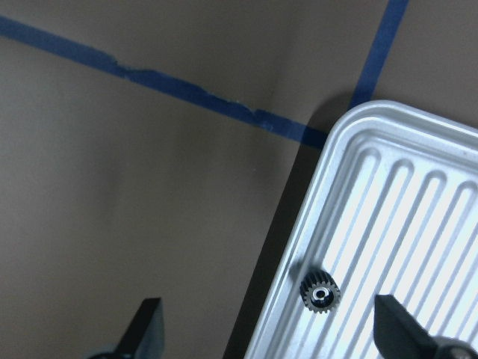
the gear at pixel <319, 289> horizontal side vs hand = right
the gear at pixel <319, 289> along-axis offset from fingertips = 38 millimetres
